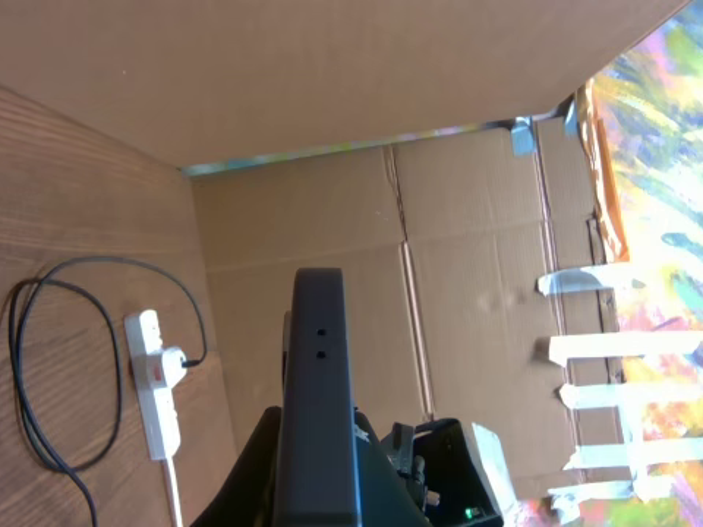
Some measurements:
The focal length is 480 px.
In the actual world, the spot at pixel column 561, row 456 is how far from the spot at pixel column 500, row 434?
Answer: 0.139 m.
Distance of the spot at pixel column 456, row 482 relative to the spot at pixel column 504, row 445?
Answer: 0.846 m.
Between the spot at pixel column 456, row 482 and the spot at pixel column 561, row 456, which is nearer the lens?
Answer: The spot at pixel column 456, row 482.
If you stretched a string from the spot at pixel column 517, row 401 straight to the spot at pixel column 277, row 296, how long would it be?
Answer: 0.561 m.
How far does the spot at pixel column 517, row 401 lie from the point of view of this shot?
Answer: 1.034 m.
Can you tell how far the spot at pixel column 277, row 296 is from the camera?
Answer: 1.026 m.
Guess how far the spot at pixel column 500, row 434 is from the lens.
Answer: 1.037 m.
